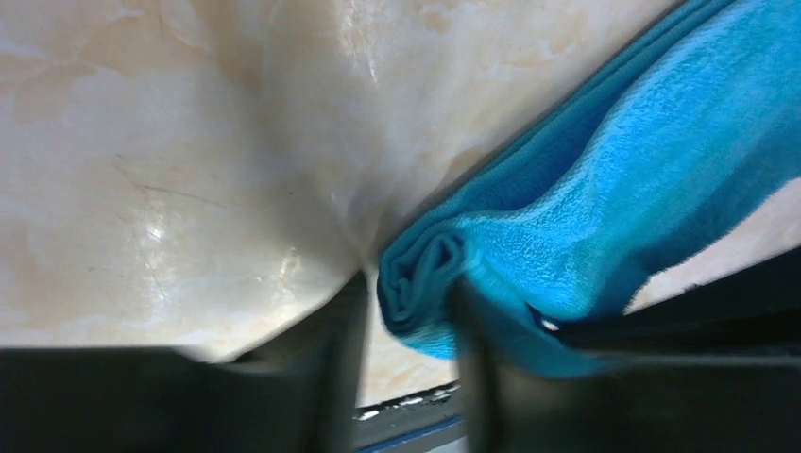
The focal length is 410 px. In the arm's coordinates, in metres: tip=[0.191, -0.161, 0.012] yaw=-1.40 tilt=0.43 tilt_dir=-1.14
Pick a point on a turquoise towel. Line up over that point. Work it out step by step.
Turquoise towel: pixel (657, 158)
Spot straight below the gripper: (407, 279)
Error right in the image ≈ 0.092 m
Error up in the image ≈ 0.036 m
Image right, in the arm's axes = (cos(yaw), sin(yaw)) = (cos(-1.40), sin(-1.40)) = (0.170, -0.985)
Image up, in the arm's axes = (-sin(yaw), cos(yaw)) = (0.985, 0.170)
Move = error right × image right + error up × image up = 0.092 × (0.170, -0.985) + 0.036 × (0.985, 0.170) = (0.051, -0.084) m
Target = tip + move = (0.191, -0.161) + (0.051, -0.084) = (0.242, -0.245) m
Distance to move = √(0.051² + (-0.084)²) = 0.098 m
Lined up already (within 0.02 m)? 0.098 ≥ 0.02, so no
